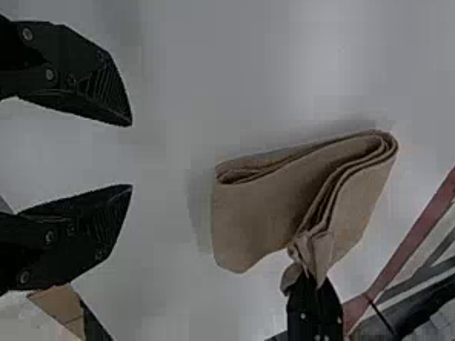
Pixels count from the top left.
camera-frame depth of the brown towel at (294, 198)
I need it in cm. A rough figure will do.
38 centimeters
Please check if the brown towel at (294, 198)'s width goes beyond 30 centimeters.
No
